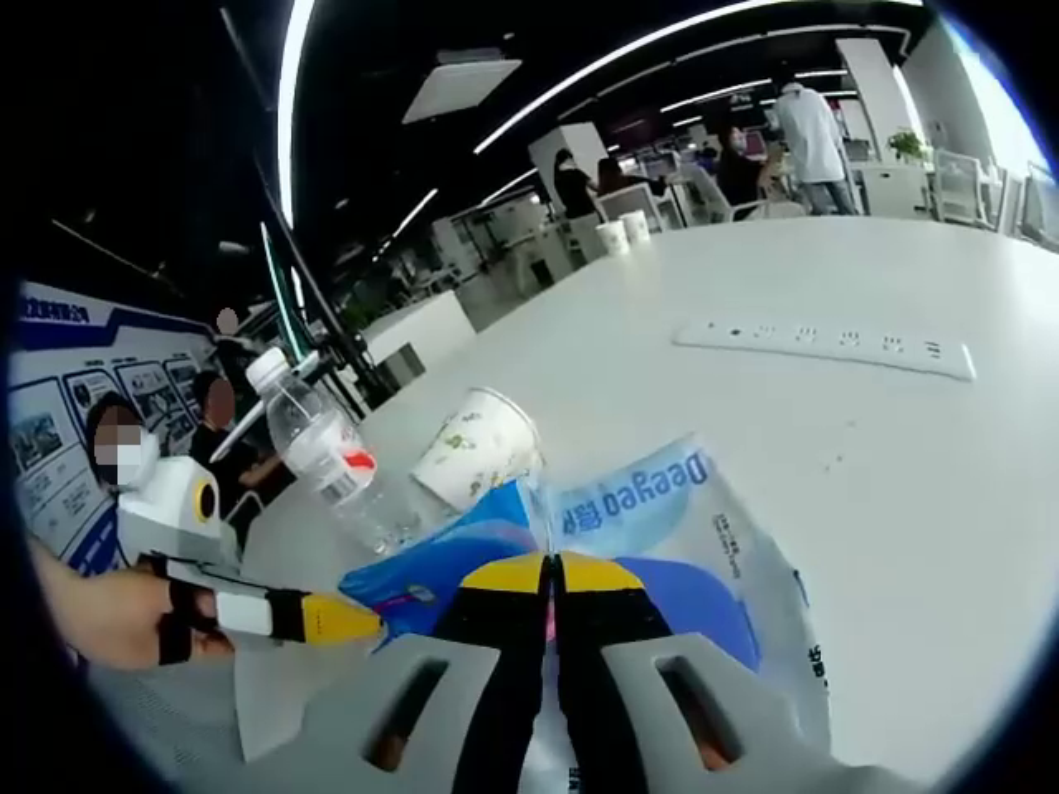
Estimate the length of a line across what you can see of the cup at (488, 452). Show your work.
Actual size ≈ 8.2 cm
Edges: (450, 506), (520, 407)
Size in the image = √((520 − 450)² + (506 − 407)²) = 121 px
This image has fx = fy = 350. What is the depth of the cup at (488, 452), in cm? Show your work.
Distance from the camera = focal length × actual size / size in the image = 350 × 8.2 / 121 = 23.7 cm
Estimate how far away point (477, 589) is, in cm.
7.9
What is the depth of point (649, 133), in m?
2.386
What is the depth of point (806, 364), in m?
0.214
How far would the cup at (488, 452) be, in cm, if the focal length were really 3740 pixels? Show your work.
Distance from the camera = focal length × actual size / size in the image = 3740 × 8.2 / 121 = 253.5 cm
